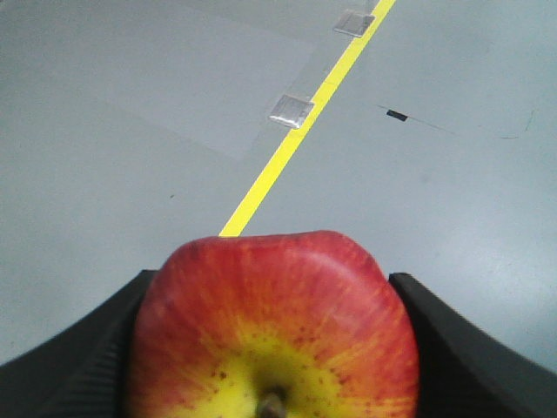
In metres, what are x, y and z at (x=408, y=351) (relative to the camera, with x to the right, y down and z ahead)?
(0.029, 0.035, 0.095)

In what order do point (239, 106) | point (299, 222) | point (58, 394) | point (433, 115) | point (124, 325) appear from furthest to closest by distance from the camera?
point (239, 106), point (433, 115), point (299, 222), point (124, 325), point (58, 394)

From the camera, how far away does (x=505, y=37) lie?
146.3 centimetres

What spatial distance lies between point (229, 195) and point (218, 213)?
0.227ft

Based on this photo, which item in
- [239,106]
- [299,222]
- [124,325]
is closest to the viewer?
[124,325]

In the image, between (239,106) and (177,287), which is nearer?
(177,287)

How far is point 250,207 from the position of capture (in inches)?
51.07

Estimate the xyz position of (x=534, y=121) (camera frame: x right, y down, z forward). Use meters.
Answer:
(0.763, -0.215, 1.287)

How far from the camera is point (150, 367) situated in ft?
0.299

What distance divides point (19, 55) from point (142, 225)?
3.492 ft

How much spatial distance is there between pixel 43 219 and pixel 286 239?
4.903 feet

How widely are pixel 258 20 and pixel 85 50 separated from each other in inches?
28.36

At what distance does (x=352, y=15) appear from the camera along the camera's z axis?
1.636 m

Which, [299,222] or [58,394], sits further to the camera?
[299,222]

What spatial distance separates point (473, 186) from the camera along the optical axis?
3.992ft

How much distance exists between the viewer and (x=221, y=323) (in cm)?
9.1

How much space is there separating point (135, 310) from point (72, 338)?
15 millimetres

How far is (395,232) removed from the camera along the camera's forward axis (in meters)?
1.191

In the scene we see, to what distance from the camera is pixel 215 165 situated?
139.4 centimetres

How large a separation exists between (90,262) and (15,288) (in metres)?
0.230

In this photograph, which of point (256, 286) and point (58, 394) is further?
point (256, 286)

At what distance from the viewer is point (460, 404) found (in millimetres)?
79

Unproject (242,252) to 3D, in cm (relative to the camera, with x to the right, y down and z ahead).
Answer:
(-0.8, 1.3, 9.6)
